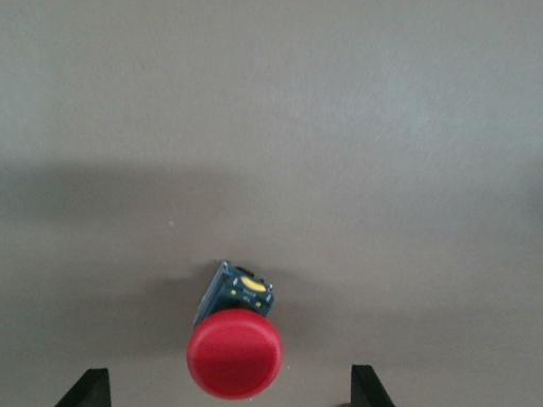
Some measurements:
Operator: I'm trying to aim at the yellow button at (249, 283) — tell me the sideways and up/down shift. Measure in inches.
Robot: Right 0.2 inches; up 1.2 inches.
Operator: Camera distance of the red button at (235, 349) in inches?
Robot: 6.2 inches.
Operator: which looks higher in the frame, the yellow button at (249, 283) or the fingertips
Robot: The yellow button at (249, 283).
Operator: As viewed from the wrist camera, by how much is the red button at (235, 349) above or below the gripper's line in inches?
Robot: Up 0.5 inches.
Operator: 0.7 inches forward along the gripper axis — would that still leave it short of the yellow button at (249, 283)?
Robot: Yes.
